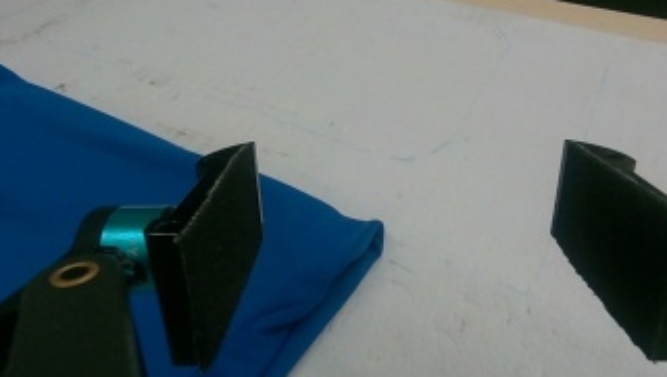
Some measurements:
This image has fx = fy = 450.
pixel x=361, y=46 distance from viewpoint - 0.36 m
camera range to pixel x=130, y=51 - 0.39 m
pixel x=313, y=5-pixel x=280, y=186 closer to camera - Pixel x=280, y=186
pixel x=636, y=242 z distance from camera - 0.08 m
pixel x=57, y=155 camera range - 0.30 m
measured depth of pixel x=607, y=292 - 0.09 m
